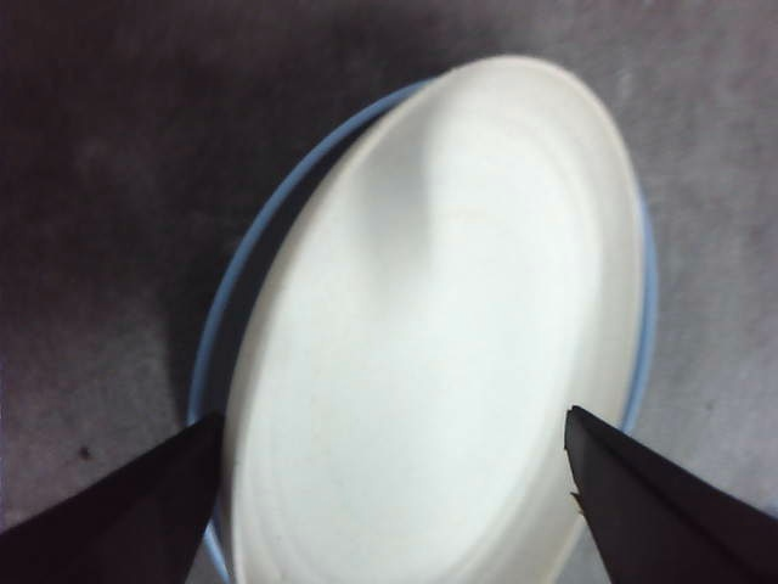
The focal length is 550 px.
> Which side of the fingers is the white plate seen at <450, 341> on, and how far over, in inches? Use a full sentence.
The left/right gap between the gripper fingers and the white plate seen at <450, 341> measures 0.7 inches right.
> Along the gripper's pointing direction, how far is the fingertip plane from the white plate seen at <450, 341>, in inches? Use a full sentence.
Along the gripper's pointing direction, the white plate seen at <450, 341> lies ahead of the fingertips by 2.9 inches.
